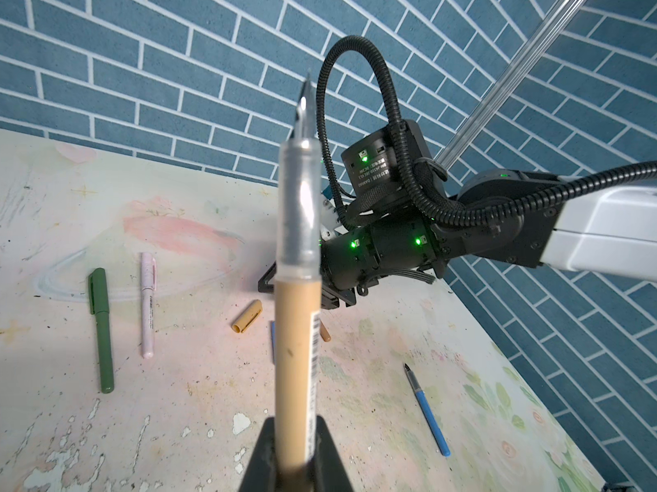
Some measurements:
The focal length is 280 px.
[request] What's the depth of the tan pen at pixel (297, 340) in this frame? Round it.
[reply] 6 cm
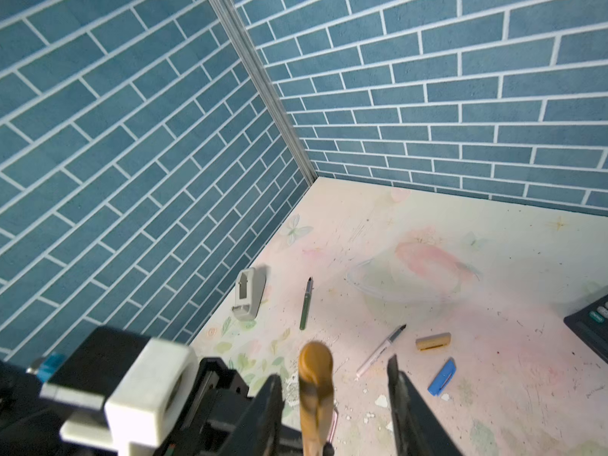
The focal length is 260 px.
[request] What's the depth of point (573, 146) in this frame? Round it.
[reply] 38 cm
